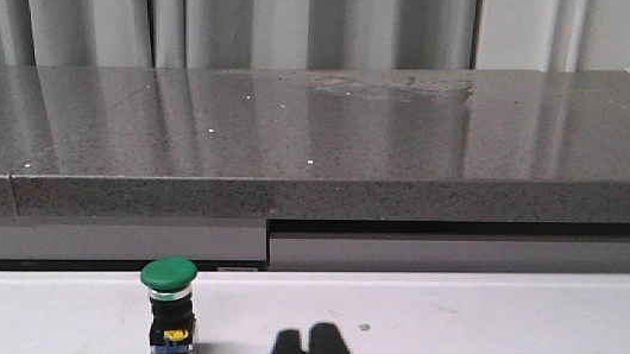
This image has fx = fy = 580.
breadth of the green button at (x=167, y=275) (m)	0.04
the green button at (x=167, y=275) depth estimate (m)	0.40
